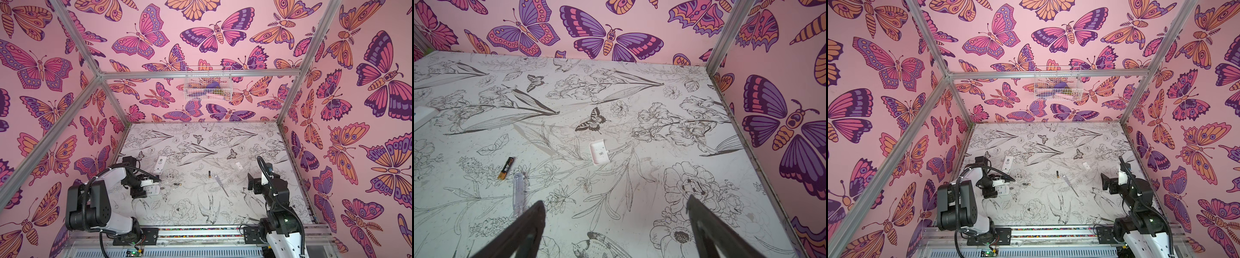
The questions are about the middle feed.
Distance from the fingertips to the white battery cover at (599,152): 0.232 meters.
